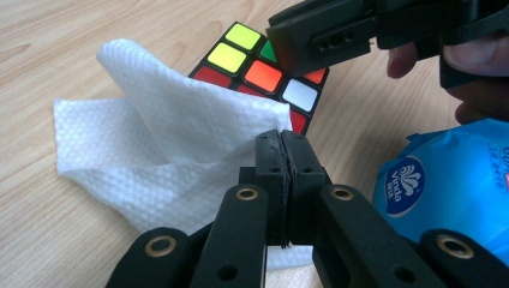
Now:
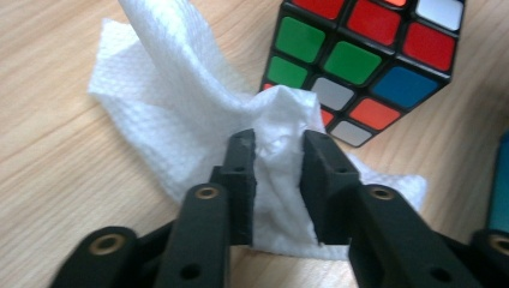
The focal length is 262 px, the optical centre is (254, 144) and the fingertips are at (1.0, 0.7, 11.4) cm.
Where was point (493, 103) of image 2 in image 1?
[372, 149]
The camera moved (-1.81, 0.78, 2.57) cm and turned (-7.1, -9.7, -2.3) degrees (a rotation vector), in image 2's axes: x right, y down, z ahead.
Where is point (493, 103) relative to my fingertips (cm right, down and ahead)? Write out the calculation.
Match in image 1: (372, 149)
Lens distortion: small
Without the rotation = (372, 149) rotated by (7.1, 9.7, 2.3) degrees = (431, 121)
Parallax in x = 431 - 493 = -62 px
Pixels from centre = 431 - 254 = 177 px
Depth = (focal length × move right - pixels from centre × move ahead) / parallax = (262 × (-1.81) - 177 × 2.57) / (-62) = (-474.22 - 454.89) / (-62) = -929.11 / (-62) = 15.0 cm
Right of the camera ≈ 13.9 cm
Down from the camera ≈ -2.4 cm
From the fingertips = (right, down, depth) - fingertips = (13.9, -2.4, 15.0) - (1.0, 0.7, 11.4) = (12.9, -3.1, 3.6) cm
Would closing now pinch that exact spot? no
